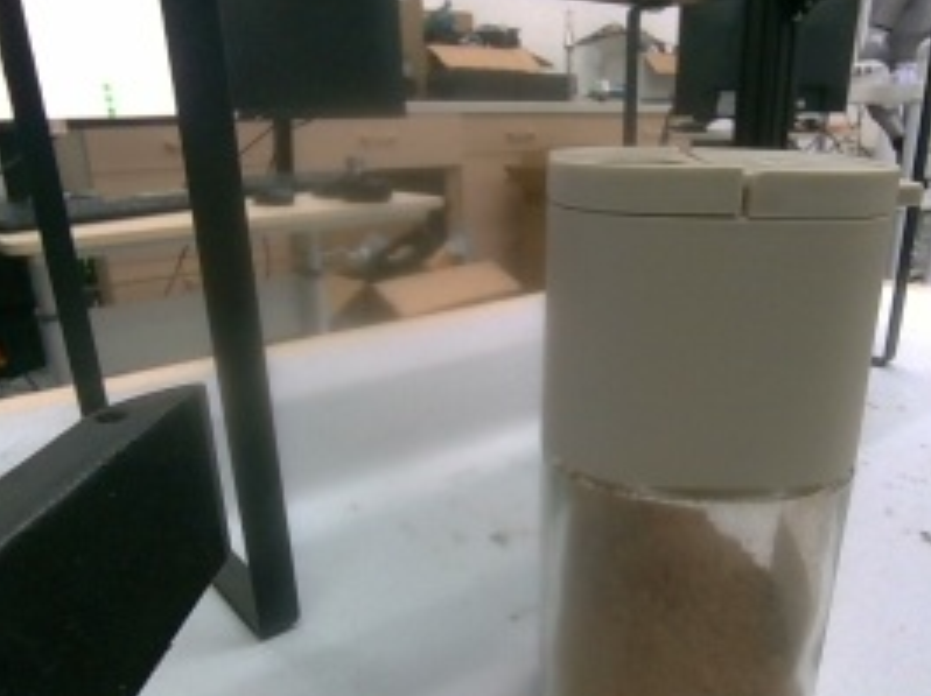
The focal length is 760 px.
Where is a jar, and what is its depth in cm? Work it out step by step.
Location: (708, 473)
Endpoints: (543, 469), (851, 477)
Size in the image = √((851 − 543)² + (477 − 469)²) = 308 px
Physical size ≈ 5.5 cm
Distance from the camera = focal length × physical size ÷ size in the image = 760 × 5.5 ÷ 308 = 13.6 cm
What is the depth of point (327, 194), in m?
1.570
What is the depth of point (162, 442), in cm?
7.7
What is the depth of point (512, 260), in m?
3.095
